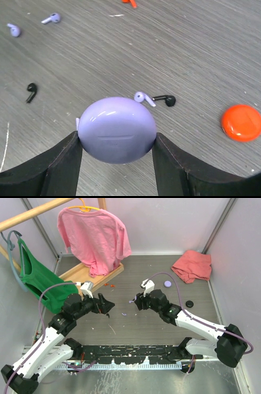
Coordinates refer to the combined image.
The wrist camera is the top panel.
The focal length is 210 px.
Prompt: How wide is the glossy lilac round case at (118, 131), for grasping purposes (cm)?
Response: Roughly 5cm.

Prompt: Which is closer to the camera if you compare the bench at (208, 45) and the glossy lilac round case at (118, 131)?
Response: The glossy lilac round case.

